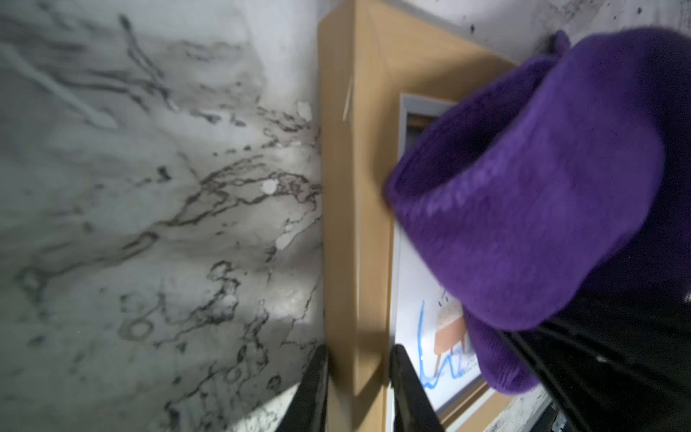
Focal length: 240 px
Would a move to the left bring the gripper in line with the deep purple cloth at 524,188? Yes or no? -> No.
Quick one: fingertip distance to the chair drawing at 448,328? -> 0.060 m.
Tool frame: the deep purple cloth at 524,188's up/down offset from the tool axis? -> 0.066 m up.
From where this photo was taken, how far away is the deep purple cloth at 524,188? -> 0.062 m.
